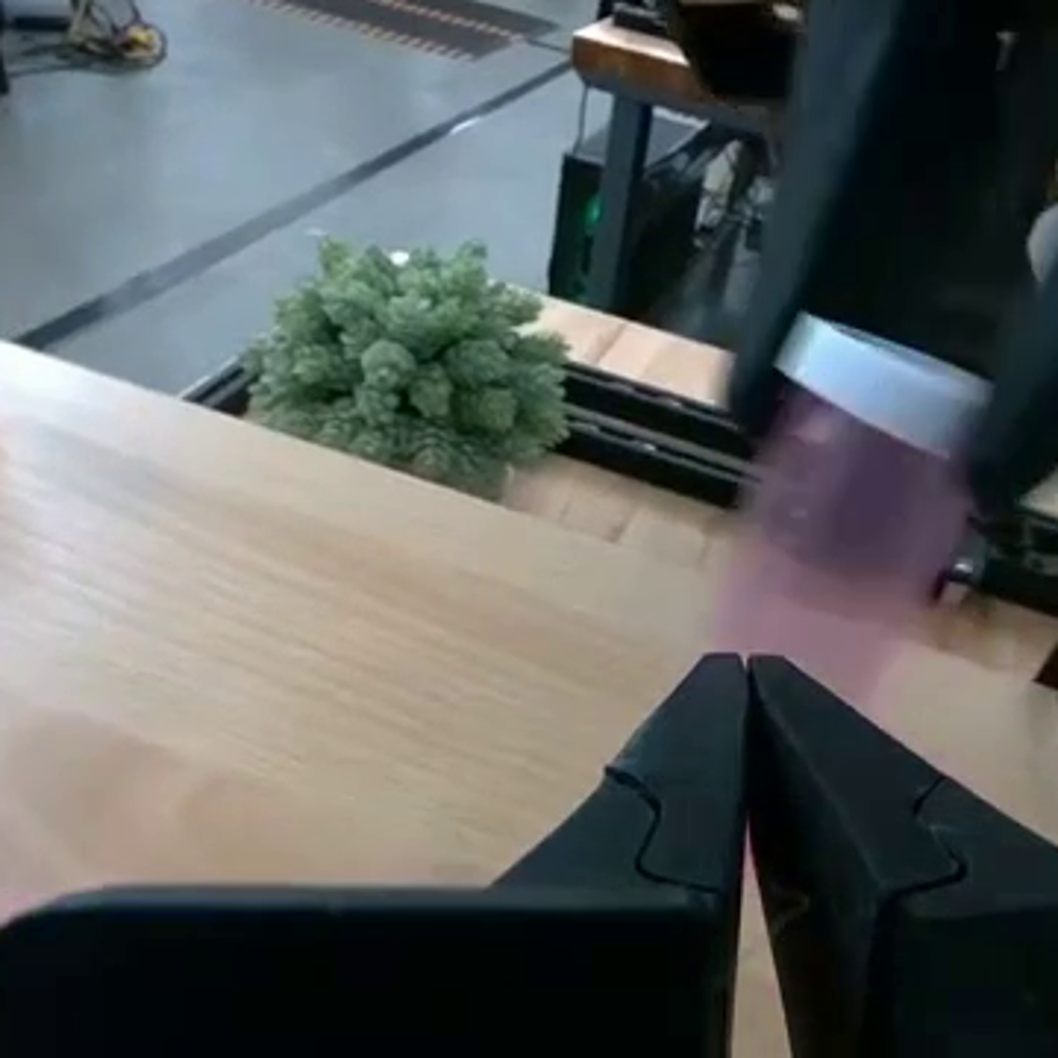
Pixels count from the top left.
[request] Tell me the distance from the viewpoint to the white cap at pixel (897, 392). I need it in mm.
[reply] 110 mm
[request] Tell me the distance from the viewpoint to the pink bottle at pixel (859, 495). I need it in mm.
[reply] 115 mm
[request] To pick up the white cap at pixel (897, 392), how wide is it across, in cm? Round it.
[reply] 1 cm
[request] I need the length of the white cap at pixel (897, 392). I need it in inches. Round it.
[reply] 1 in
